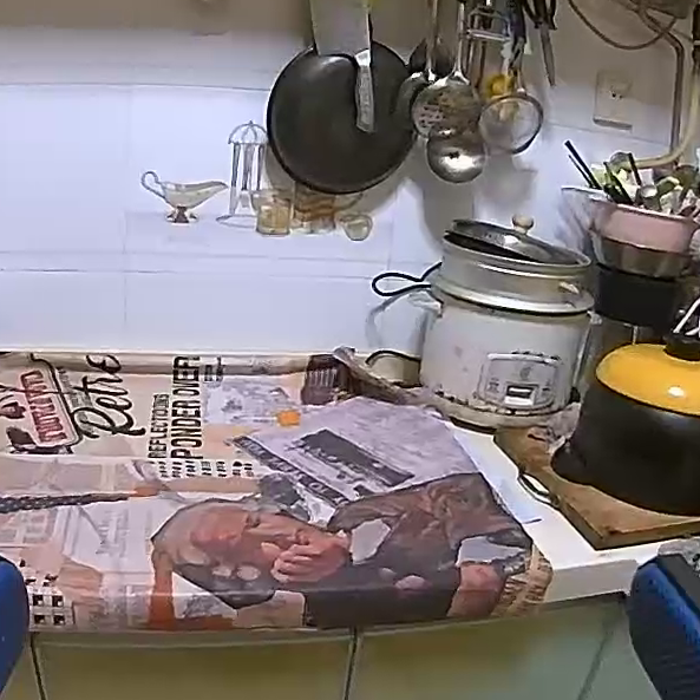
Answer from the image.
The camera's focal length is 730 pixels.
Would a 0.4 meters slot accommodate the white rice cooker at (506, 333) widthwise?
(a) Yes (b) No
Answer: (a)
Estimate the real-world distance between the white rice cooker at (506, 333) and the yellow lid at (691, 386).
(a) 0.10 meters (b) 0.06 meters (c) 0.27 meters (d) 0.16 meters
Answer: (c)
How far is the yellow lid at (691, 386) from me, looking through this camera?
(a) 0.20 meters (b) 0.81 meters (c) 0.50 meters (d) 0.32 meters
Answer: (b)
In this picture, how far from the camera is the white rice cooker at (506, 333)?
(a) 0.48 meters (b) 0.99 meters
Answer: (b)
